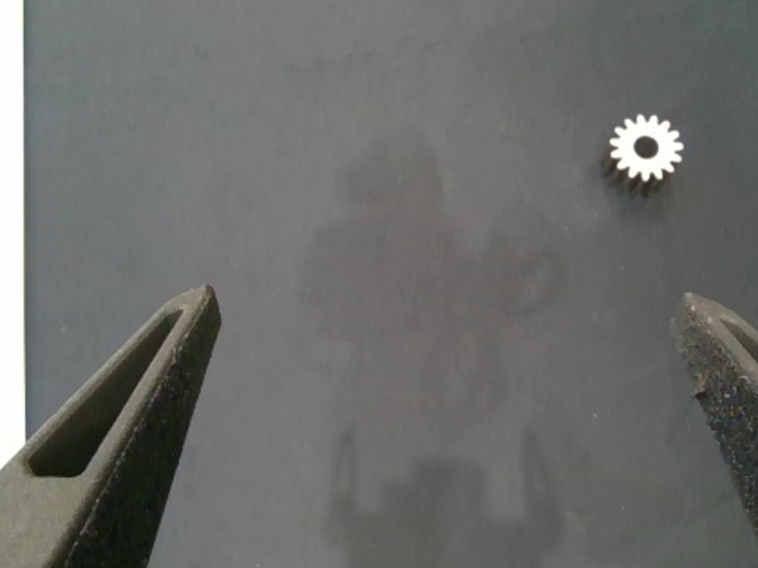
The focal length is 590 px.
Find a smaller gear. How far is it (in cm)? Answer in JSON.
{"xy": [644, 151], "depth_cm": 36.3}
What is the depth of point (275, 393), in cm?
36.0
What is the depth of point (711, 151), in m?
0.368
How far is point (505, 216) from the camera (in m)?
0.369
